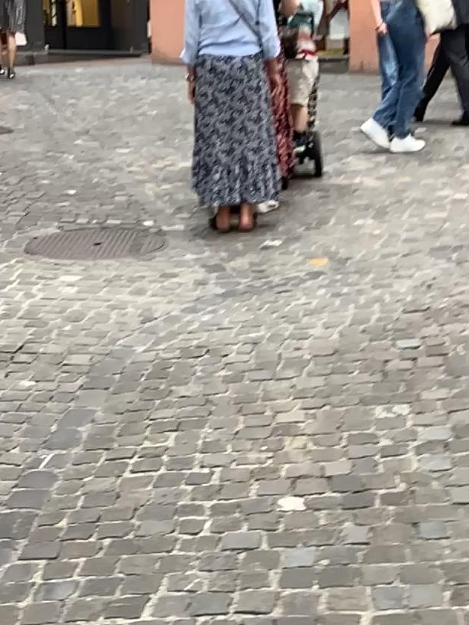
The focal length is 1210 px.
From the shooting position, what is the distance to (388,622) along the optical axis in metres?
2.53

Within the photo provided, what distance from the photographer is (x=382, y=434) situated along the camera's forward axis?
138 inches

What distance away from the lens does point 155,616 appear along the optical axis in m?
2.66

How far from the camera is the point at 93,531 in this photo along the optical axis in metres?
3.12

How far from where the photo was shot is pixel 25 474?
3.50 m

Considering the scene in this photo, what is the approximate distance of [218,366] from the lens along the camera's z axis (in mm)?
4252

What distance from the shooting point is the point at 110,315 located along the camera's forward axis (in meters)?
4.92
